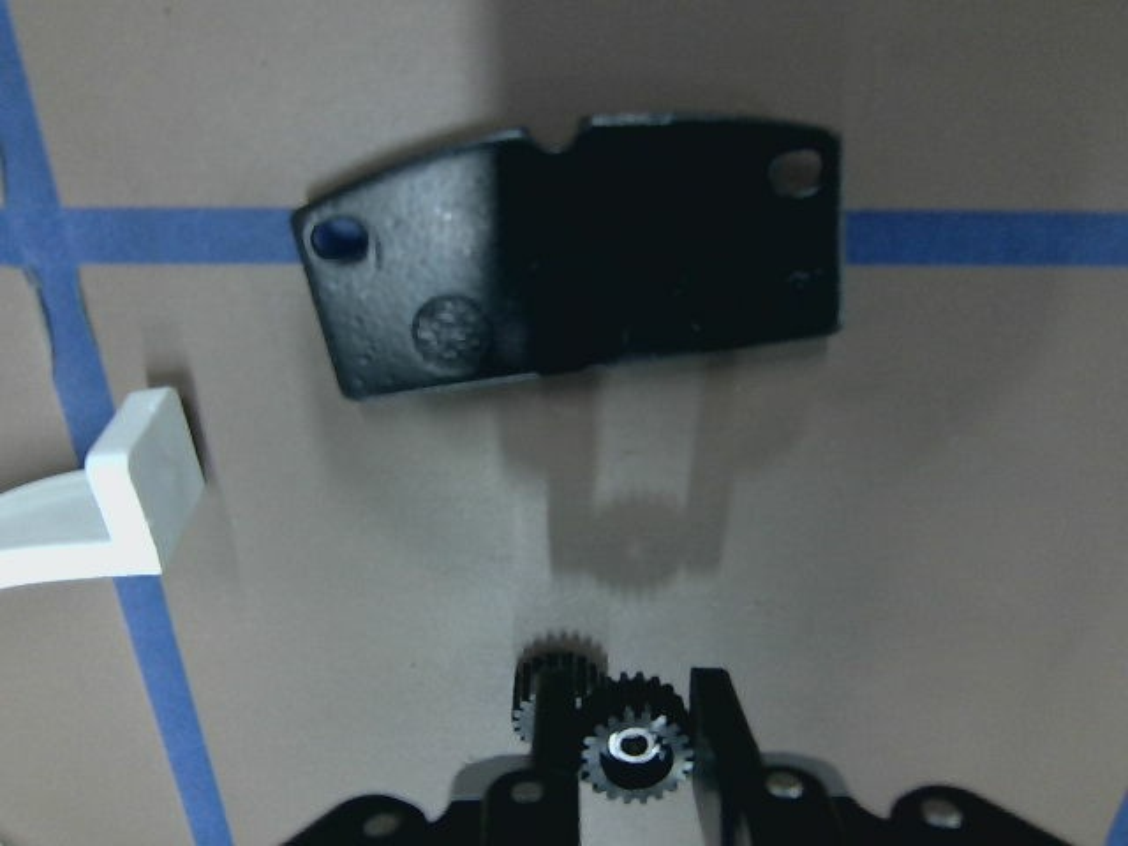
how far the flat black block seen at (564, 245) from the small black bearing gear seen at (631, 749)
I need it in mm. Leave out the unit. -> 94
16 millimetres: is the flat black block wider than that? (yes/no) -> yes
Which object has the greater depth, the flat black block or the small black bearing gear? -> small black bearing gear
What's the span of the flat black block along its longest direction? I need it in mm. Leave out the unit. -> 87
